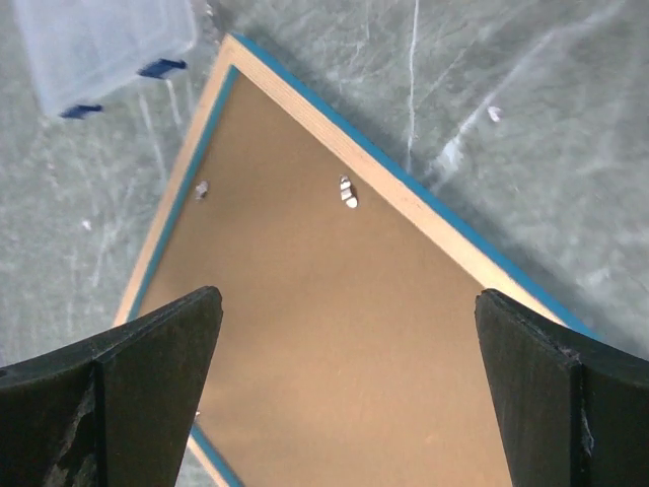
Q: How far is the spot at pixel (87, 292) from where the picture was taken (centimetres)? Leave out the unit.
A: 52.3
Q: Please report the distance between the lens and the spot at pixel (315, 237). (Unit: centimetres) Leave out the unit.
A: 32.0
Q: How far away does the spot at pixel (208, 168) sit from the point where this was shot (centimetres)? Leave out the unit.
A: 37.0
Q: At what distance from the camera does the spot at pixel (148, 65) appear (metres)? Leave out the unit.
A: 0.327
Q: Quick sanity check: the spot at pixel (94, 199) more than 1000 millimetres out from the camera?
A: no
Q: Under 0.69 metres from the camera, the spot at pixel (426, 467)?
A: yes
